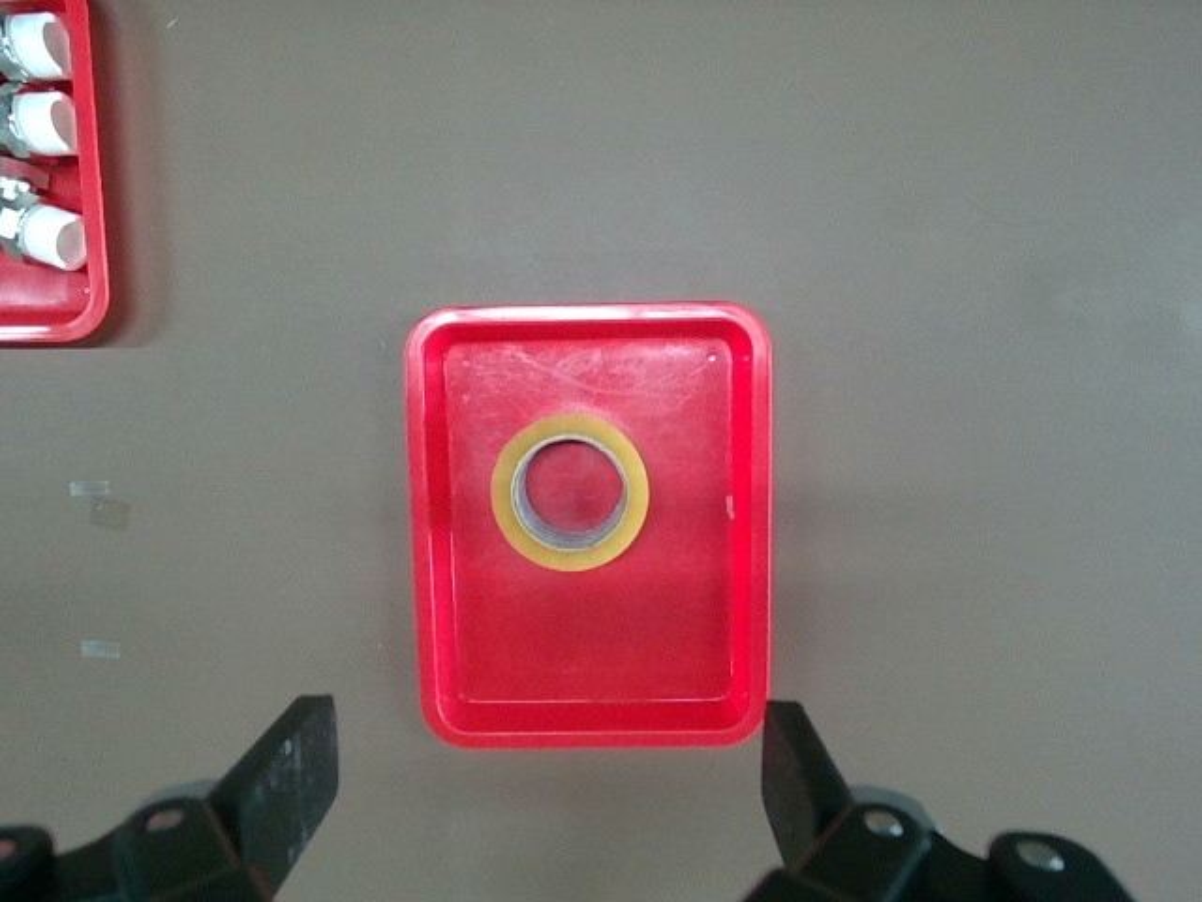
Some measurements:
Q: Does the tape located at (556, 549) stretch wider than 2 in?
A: Yes.
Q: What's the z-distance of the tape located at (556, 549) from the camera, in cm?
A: 52.7
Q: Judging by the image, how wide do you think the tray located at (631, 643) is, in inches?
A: 10.4
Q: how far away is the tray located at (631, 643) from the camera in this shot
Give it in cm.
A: 57.5
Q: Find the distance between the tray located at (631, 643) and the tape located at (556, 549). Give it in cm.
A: 11.0
